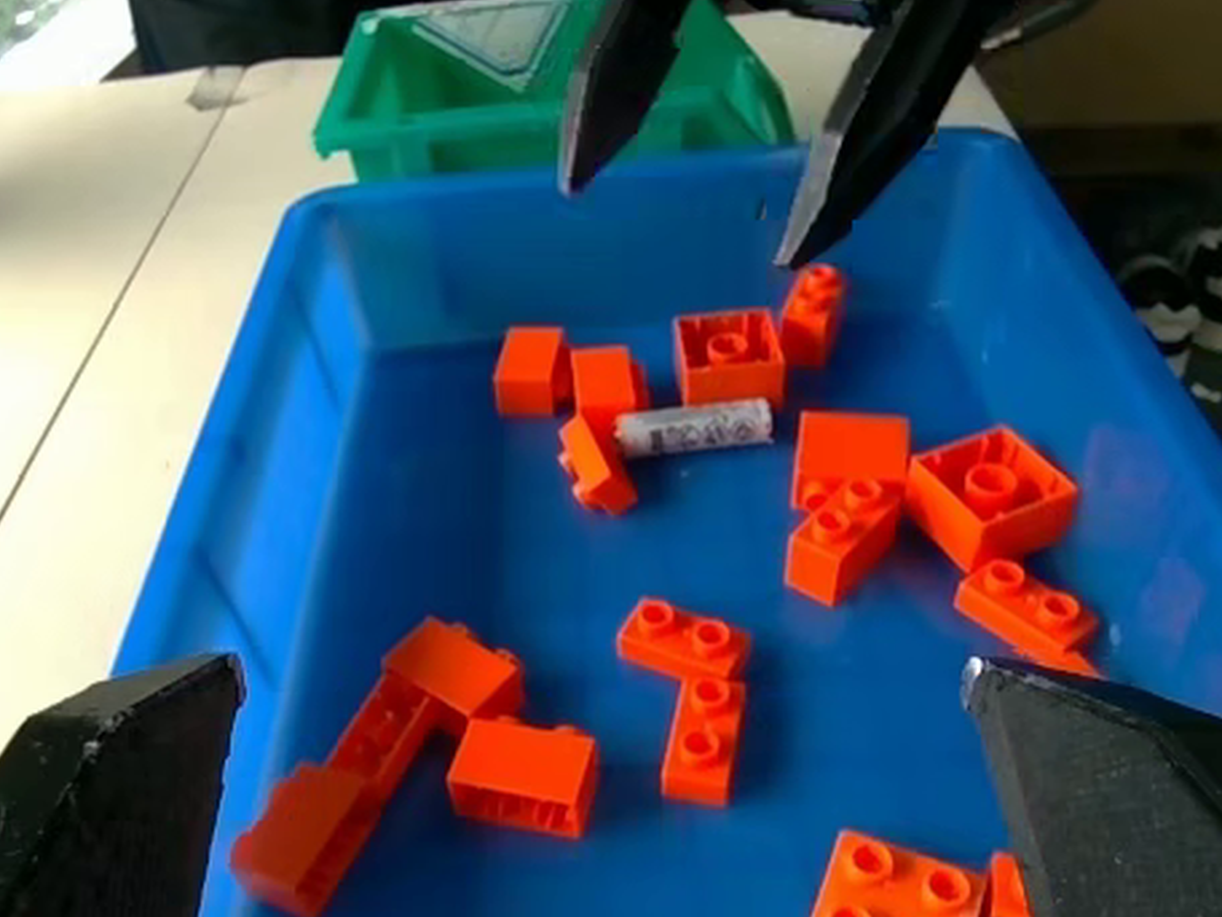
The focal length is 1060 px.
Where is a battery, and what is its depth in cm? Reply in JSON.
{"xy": [695, 430], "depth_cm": 29.8}
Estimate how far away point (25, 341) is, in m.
0.407
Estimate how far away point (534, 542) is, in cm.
28.6
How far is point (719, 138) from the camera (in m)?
0.321
